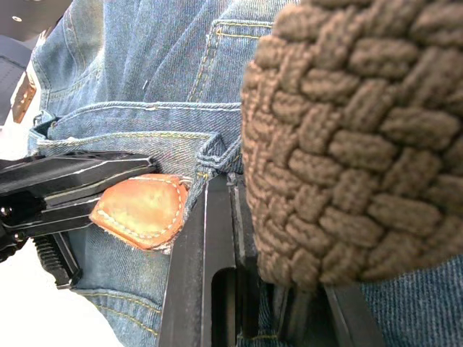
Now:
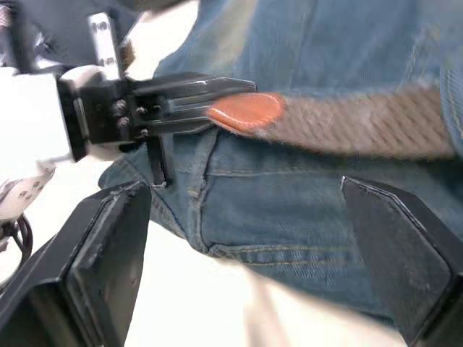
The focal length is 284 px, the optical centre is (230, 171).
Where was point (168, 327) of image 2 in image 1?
out of view
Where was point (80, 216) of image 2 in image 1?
on the gripper
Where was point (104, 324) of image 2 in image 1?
on the gripper
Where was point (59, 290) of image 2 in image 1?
on the gripper
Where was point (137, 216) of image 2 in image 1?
on the gripper
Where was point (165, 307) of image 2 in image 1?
out of view
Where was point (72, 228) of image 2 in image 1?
on the gripper
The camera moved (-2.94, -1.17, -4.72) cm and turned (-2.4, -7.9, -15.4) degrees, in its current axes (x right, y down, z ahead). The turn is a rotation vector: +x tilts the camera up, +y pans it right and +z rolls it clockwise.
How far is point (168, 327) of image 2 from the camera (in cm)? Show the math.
Same point in image 1: out of view, so can't triangulate
Depth by eye ≈ 18.9 cm
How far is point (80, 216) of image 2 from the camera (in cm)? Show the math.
Same point in image 1: it moves with the camera, so can't triangulate
Depth by eye ≈ 6.8 cm
